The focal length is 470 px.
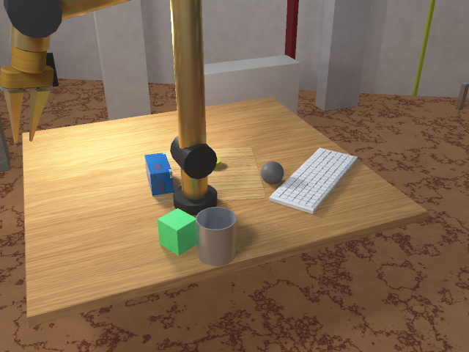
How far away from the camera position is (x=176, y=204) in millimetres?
1235

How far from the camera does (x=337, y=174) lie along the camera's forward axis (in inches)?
54.55

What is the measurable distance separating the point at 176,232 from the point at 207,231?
8.3 cm

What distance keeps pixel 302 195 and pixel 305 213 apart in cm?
6.6

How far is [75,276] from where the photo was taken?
102.9 centimetres

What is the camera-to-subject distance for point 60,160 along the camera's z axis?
1.501m

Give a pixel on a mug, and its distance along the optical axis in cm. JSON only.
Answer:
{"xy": [216, 241], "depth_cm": 102.4}

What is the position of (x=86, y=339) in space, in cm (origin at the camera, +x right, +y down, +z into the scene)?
(-52.1, 57.5, 165.8)

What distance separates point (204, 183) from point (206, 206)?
59mm

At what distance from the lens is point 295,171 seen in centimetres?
140.8

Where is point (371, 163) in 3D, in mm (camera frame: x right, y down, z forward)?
(818, -76, 2811)

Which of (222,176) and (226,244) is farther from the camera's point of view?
(222,176)

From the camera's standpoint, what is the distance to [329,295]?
184.9cm

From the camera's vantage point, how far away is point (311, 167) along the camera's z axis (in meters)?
1.425

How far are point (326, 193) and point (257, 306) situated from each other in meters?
0.688

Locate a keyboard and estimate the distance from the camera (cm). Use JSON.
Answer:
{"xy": [314, 180], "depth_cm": 135.6}

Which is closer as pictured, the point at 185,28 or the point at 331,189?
the point at 185,28

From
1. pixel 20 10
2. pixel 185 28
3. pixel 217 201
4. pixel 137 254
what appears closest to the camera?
pixel 20 10

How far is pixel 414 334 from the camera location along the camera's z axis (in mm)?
1679
